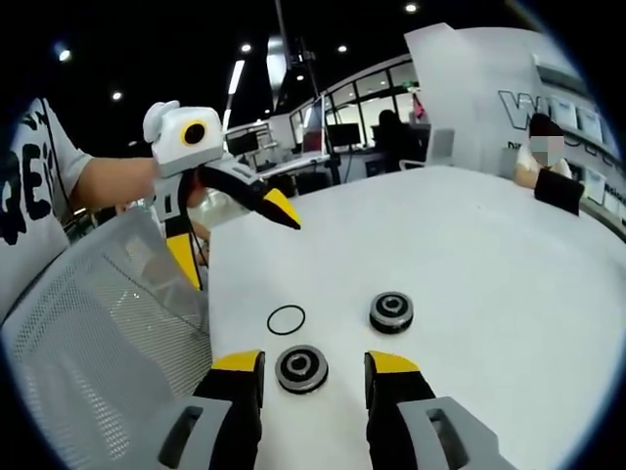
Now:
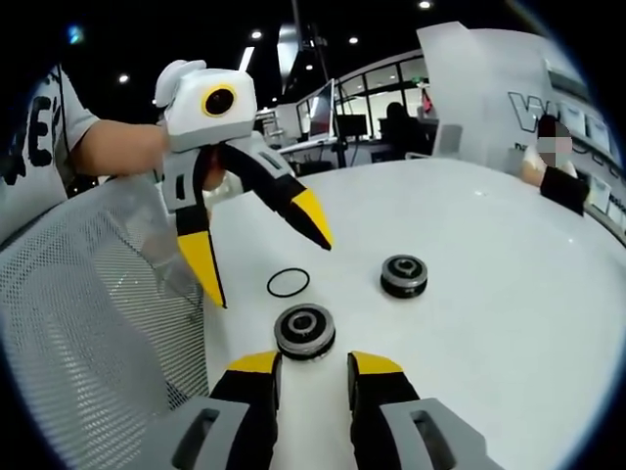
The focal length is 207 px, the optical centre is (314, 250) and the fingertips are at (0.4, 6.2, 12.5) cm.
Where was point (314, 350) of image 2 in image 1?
[310, 386]
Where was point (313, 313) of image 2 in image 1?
[308, 355]
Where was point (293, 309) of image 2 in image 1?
[291, 351]
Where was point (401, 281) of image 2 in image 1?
[388, 320]
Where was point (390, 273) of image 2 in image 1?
[378, 313]
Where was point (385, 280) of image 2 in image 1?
[374, 319]
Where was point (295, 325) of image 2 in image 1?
[293, 366]
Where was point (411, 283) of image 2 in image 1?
[397, 321]
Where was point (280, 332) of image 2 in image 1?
[280, 371]
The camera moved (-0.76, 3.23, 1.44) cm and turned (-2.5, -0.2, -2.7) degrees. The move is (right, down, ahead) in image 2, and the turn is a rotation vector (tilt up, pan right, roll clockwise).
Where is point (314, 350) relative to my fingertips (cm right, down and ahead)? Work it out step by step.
In image 1: (310, 386)
Lens distortion: too large to triangulate
Depth ≈ 12.0 cm
Right of the camera ≈ 0.0 cm
Down from the camera ≈ 6.3 cm
Offset = (right, down, depth) − fingertips = (0.0, 6.3, 12.0) − (0.4, 6.2, 12.5) = (-0.4, 0.1, -0.5) cm
Would closing now pinch that exact spot? yes
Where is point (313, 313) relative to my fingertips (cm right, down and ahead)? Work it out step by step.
In image 1: (308, 355)
Lens distortion: too large to triangulate
Depth ≈ 14.2 cm
Right of the camera ≈ -0.1 cm
Down from the camera ≈ 4.5 cm
Offset = (right, down, depth) − fingertips = (-0.1, 4.5, 14.2) − (0.4, 6.2, 12.5) = (-0.5, -1.7, 1.7) cm
Would closing now pinch that exact spot? no
